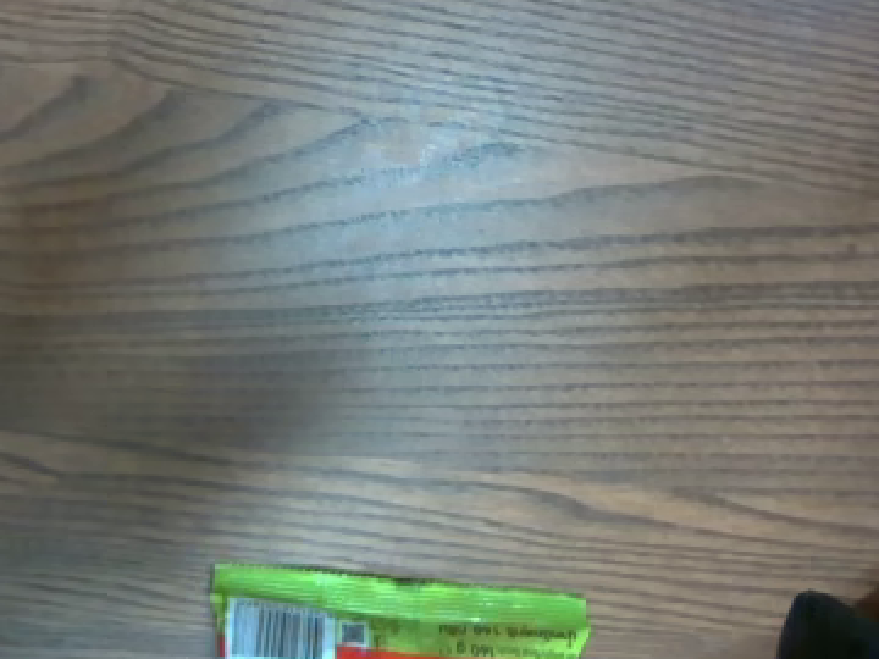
Q: To tow the barcode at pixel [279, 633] closer to the centre of the photo, which side of it should the rope be tied to, right or left?
A: Right
Q: Measuring x from the photo's centre, increasing to the right, is the barcode's horizontal error negative or positive?
A: Negative
